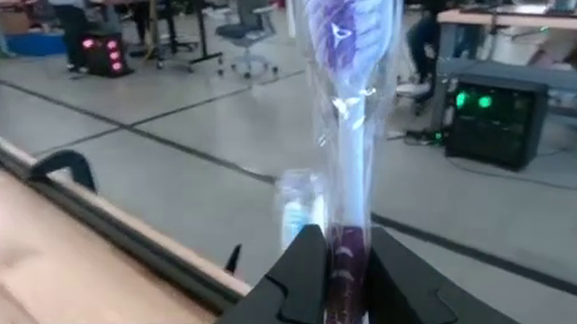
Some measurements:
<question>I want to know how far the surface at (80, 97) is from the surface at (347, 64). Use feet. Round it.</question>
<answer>14 feet</answer>
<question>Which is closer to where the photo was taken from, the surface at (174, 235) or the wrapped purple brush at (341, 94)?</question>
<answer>The wrapped purple brush at (341, 94)</answer>
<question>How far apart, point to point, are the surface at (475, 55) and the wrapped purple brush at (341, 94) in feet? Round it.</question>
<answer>10 feet</answer>
